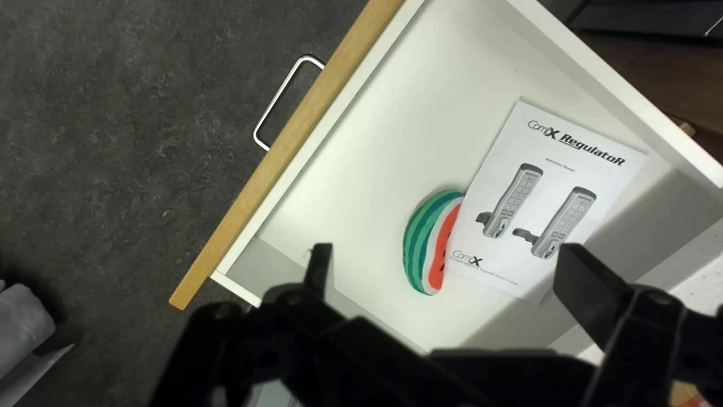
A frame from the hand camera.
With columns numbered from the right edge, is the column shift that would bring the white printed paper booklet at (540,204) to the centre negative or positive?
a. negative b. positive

b

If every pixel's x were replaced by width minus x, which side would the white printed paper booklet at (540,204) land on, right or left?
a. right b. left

b

